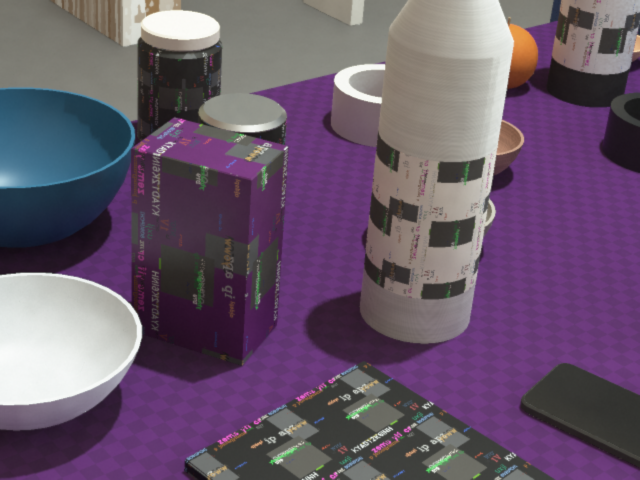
Point <565, 247> appears at a camera distance of 1.088 m.
The jar at <176, 67> has a depth from the camera of 1.138 m.
The actual distance between the jar at <176, 67> and the box at <207, 237> is close to 0.326 m.
Along the optical axis, point <571, 140> is offset behind the box at <207, 237> by 0.431 m.
Of point <244, 63> and point <285, 262>, the one in front from the camera's view is point <285, 262>.
